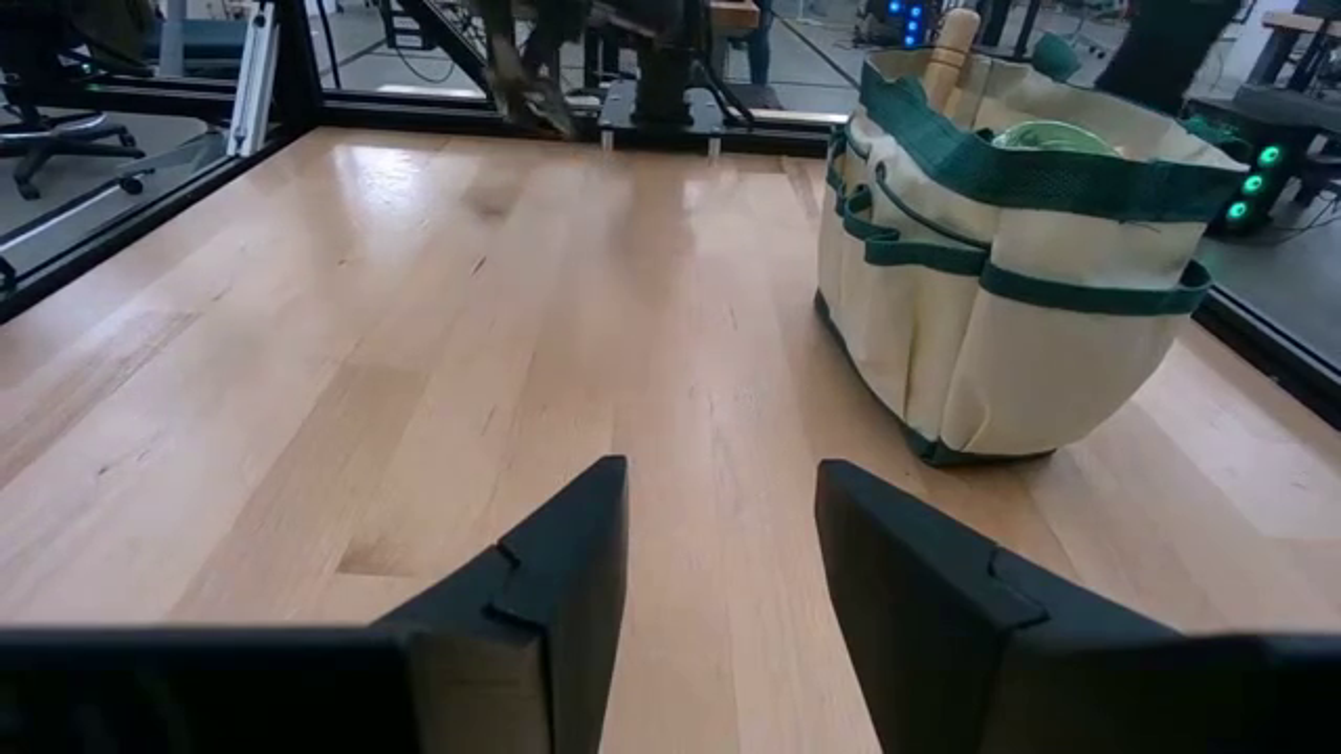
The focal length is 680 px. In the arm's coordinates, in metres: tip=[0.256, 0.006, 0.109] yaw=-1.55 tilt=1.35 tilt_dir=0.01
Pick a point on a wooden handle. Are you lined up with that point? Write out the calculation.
Wooden handle: at (943, 74)
Going straight down, the gripper lands: below the picture
Gap right in the picture ≈ 0.119 m
Gap up in the picture ≈ 0.271 m
Picture right, in the arm's axes = (cos(yaw), sin(yaw)) = (cos(-1.55), sin(-1.55)) = (0.021, -1.000)
Picture up, in the arm's axes = (-sin(yaw), cos(yaw)) = (1.000, 0.021)
Move = gap right · picture right + gap up · picture up = 0.119 · (0.021, -1.000) + 0.271 · (1.000, 0.021) = (0.273, -0.113) m
Goal = tip + move = (0.256, 0.006) + (0.273, -0.113) = (0.529, -0.107) m
Length of the move = √(0.273² + (-0.113)²) = 0.295 m
Lined up (within 0.02 m)? 0.295 ≥ 0.02, so no
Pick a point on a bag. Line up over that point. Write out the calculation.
Bag: at (1013, 279)
Going straight down, the gripper lands: below the picture
Gap right in the picture ≈ 0.115 m
Gap up in the picture ≈ 0.144 m
Picture right, in the arm's axes = (cos(yaw), sin(yaw)) = (cos(-1.55), sin(-1.55)) = (0.021, -1.000)
Picture up, in the arm's axes = (-sin(yaw), cos(yaw)) = (1.000, 0.021)
Move = gap right · picture right + gap up · picture up = 0.115 · (0.021, -1.000) + 0.144 · (1.000, 0.021) = (0.146, -0.112) m
Goal = tip + move = (0.256, 0.006) + (0.146, -0.112) = (0.402, -0.106) m
Length of the move = √(0.146² + (-0.112)²) = 0.184 m
Lined up before moving (within 0.02 m)? 0.184 ≥ 0.02, so no
